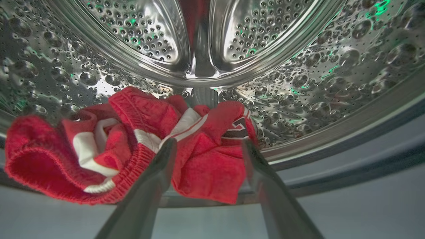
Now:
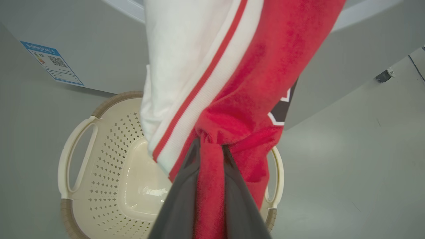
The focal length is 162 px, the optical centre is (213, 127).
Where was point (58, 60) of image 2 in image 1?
out of view
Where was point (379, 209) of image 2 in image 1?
out of view
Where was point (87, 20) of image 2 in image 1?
out of view
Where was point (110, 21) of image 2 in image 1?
out of view
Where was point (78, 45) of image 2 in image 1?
out of view
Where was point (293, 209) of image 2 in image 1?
out of view
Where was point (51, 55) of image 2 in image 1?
out of view
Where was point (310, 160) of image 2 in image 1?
out of view
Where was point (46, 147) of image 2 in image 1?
out of view
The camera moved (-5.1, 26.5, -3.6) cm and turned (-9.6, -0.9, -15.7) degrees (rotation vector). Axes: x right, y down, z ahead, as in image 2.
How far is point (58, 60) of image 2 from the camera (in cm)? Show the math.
Match in image 1: out of view, so can't triangulate
Estimated depth ≈ 29.7 cm
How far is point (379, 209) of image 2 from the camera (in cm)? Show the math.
Match in image 1: out of view, so can't triangulate
Estimated depth ≈ 43.3 cm
